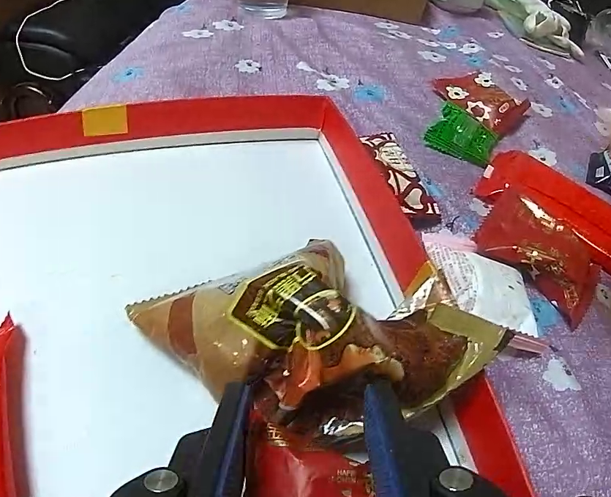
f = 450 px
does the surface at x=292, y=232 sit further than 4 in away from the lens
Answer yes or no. Yes.
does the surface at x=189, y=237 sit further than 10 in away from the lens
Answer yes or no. No.
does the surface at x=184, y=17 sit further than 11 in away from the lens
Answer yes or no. Yes.
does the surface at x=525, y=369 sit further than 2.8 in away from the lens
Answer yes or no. Yes.
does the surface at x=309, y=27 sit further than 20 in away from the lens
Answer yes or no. No.
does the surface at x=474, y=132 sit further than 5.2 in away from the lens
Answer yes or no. Yes.
